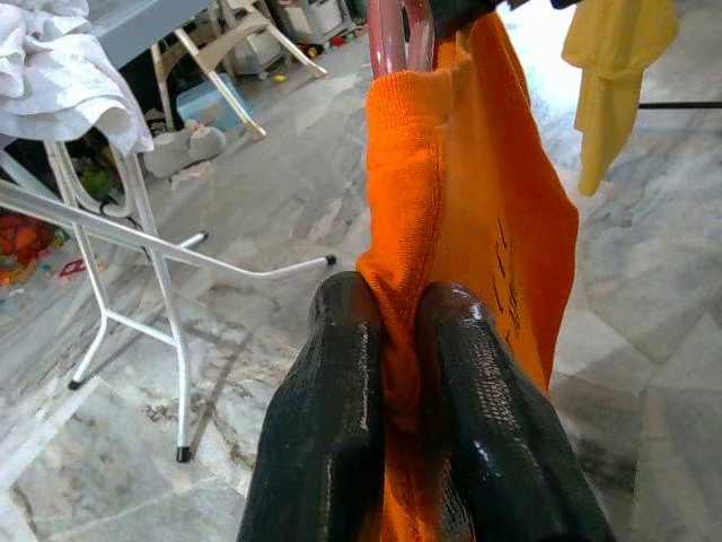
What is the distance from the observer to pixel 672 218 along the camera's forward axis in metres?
0.979

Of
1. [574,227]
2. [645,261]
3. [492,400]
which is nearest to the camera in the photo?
[492,400]

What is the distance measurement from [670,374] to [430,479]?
90.9 centimetres

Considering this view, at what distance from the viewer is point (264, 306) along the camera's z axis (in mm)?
1159

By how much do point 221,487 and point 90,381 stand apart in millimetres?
544

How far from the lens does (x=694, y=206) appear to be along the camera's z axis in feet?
3.221

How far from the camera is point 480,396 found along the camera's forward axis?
0.063m

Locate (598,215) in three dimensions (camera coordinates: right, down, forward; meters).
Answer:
(0.532, -0.124, 1.042)

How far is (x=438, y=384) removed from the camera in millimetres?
68

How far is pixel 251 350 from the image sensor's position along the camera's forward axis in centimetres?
107.3

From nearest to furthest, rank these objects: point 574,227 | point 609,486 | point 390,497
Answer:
point 390,497
point 574,227
point 609,486

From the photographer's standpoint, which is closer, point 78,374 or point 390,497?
point 390,497

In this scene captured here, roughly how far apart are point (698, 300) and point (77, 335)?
1.541 m

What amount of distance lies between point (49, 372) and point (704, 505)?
1.481 metres

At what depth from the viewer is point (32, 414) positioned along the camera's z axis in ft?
3.770

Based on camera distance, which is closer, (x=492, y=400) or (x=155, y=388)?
(x=492, y=400)

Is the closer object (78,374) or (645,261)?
(645,261)

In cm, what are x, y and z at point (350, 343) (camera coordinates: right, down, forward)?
(-0.2, 1.1, 6.8)

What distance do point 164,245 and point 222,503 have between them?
49.6 centimetres

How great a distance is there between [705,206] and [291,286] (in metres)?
0.961

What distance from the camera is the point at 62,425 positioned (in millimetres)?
1094

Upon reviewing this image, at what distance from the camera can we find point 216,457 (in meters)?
0.911

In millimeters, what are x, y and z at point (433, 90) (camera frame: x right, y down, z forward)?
(14, -37, 93)
